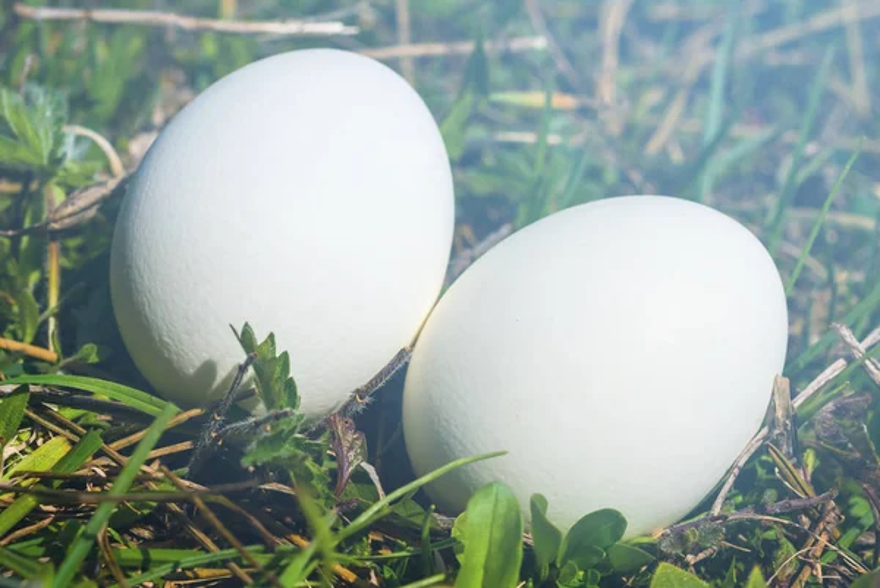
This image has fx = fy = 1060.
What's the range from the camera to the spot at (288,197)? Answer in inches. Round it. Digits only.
5
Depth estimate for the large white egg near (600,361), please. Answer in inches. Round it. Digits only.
5
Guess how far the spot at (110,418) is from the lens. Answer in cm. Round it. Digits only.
15
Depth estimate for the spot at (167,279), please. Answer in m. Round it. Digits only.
0.14
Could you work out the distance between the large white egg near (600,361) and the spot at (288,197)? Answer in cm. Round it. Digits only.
4
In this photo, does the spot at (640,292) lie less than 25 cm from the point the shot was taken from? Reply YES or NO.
YES.
